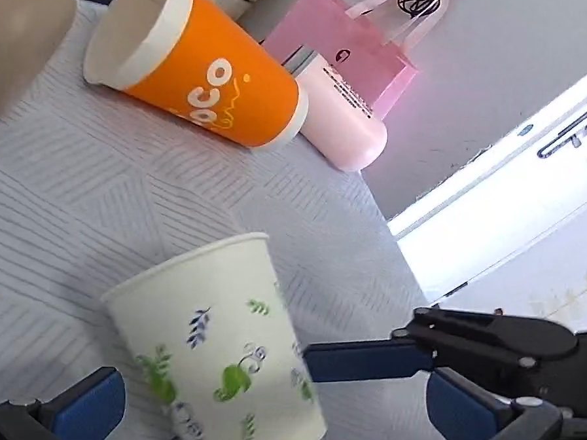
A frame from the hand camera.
Suppose the arm on whichever side of the frame is closer handles the leaf-print paper cup at 205,325. Is that the right-side arm?

no

Does nudging the leaf-print paper cup at 205,325 toward the left edge of the picture mean closing in on the pink bottle at 350,136 sideways?

no

Suppose the pink bottle at 350,136 stays put and the orange cup at 161,44 is blown toward it. Would the orange cup at 161,44 drift to the right in the photo?

yes

With fake shallow focus locked on the nearest part of the scene, which of the orange cup at 161,44 or the pink bottle at 350,136 would look softer?

the pink bottle

Leaving out the nearer of the leaf-print paper cup at 205,325 and the pink bottle at 350,136 to the camera, is the pink bottle at 350,136 the one left?

yes

Which side of the orange cup at 161,44 would you tap to send it away from the middle of the picture, left or right?

right

